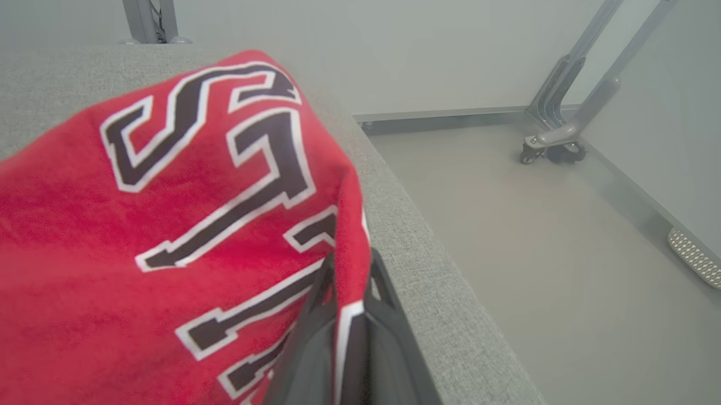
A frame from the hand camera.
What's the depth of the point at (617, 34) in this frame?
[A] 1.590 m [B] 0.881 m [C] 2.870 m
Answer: [B] 0.881 m
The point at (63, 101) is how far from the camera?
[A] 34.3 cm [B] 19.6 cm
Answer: [B] 19.6 cm
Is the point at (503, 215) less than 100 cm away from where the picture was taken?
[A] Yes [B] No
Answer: [A] Yes
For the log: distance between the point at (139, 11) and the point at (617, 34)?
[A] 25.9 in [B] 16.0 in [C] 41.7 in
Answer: [C] 41.7 in
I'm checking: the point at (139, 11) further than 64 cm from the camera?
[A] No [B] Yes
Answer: [A] No
